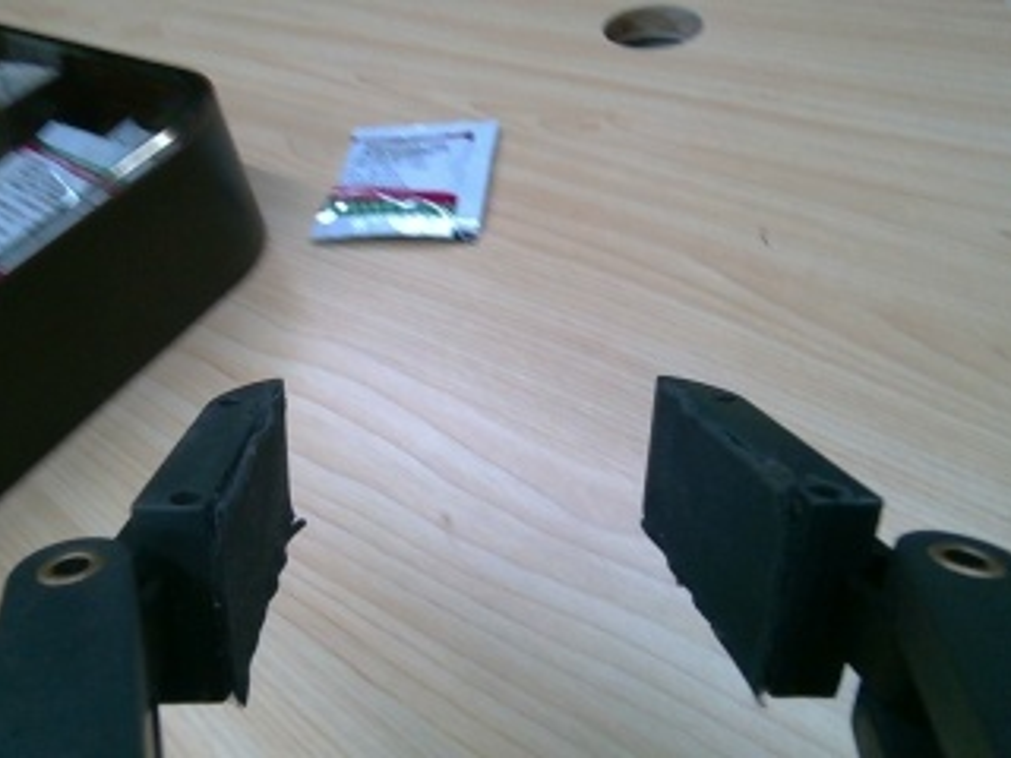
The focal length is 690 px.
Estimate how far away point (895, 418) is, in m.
0.196
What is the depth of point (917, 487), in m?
0.182
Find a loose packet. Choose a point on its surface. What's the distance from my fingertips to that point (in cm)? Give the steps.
Where the fingertips would meet: at (463, 418), depth ~ 11.2 cm
Loose packet: at (409, 178), depth ~ 29.6 cm
Forward = object depth - fingertip depth = 29.6 - 11.2 = 18.4 cm
Right of the fingertips ~ -0.9 cm
Down from the fingertips ~ -9.3 cm
Distance = sqrt(forward**2 + right**2 + down**2) = sqrt(18.4**2 + (-0.9)**2 + (-9.3)**2) = 20.6 cm
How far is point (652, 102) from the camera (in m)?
0.315
